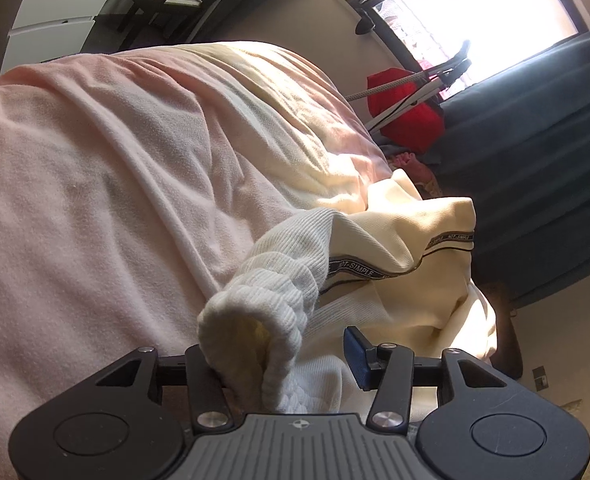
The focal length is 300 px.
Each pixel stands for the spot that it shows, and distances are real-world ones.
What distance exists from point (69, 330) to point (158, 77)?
0.183 metres

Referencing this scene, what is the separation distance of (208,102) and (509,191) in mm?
1871

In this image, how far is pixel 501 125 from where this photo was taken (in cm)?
127.0

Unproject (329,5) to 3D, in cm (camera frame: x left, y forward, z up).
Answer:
(-17.3, 123.2, 126.5)

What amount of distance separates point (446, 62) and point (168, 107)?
1.132 metres

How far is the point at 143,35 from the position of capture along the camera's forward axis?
118.0 centimetres

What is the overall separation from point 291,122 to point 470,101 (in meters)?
1.456

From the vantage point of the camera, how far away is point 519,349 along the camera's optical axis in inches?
61.21

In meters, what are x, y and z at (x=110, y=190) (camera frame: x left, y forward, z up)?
(0.092, 0.127, 0.026)

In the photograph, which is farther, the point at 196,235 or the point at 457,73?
the point at 457,73

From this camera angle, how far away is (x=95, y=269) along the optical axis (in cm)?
10.7

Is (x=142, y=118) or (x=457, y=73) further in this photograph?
(x=457, y=73)

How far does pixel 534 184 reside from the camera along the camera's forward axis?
54.46 inches

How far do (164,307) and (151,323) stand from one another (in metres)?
0.012

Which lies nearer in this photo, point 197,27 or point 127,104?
point 127,104

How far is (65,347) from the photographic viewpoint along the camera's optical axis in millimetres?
83

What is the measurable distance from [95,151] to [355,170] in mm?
351

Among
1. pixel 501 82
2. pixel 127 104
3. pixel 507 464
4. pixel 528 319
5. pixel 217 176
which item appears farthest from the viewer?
pixel 528 319

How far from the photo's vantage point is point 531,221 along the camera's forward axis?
1.501 metres

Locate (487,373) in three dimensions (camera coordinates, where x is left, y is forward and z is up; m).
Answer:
(-0.060, 0.072, -0.040)

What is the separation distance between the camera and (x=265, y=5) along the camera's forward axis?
4.199 ft

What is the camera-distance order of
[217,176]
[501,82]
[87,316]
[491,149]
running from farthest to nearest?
[491,149] → [501,82] → [217,176] → [87,316]

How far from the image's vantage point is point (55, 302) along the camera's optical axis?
0.087 metres
